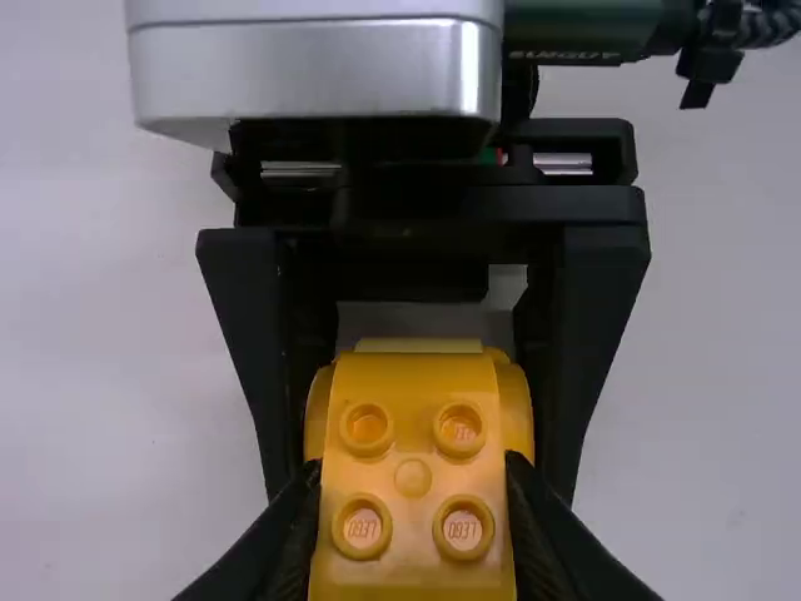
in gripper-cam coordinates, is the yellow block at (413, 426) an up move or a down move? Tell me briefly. Up from the camera's view.
